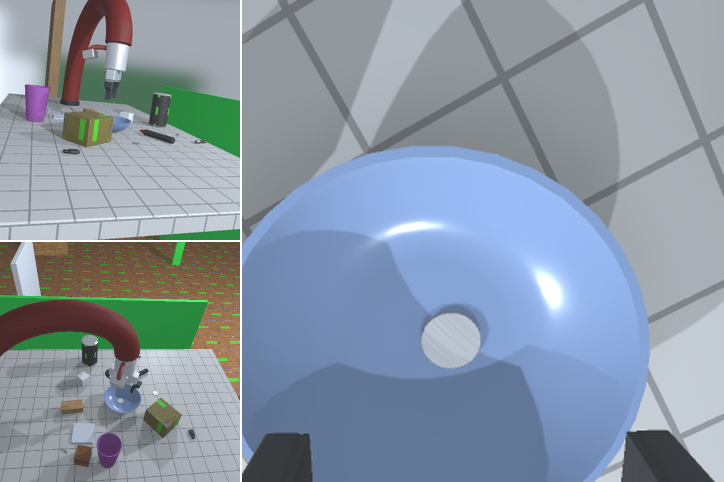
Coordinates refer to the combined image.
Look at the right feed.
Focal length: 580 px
- the bowl seen at (x=370, y=377) distance from lens: 211 mm
- line length the coin seen at (x=451, y=340) to the bowl seen at (x=370, y=377): 34 mm
- the coin seen at (x=451, y=340) z-depth: 208 mm
- depth at the spot at (x=296, y=417): 196 mm
- the spot at (x=693, y=87) range from camera: 204 mm
- distance the spot at (x=567, y=18) to the spot at (x=586, y=268): 81 mm
- the spot at (x=301, y=110) depth: 192 mm
